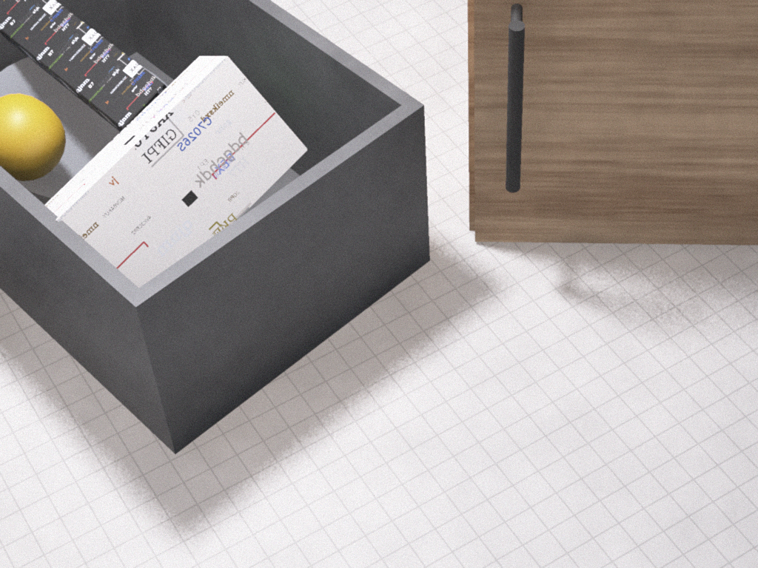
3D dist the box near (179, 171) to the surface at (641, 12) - 33.5 cm
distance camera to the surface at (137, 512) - 109.6 cm
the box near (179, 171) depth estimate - 107.8 cm
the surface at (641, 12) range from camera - 105.1 cm
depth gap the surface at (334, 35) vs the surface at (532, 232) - 18.7 cm
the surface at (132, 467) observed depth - 112.1 cm
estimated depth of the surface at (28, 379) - 117.7 cm
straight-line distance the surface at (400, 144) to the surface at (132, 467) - 30.3 cm
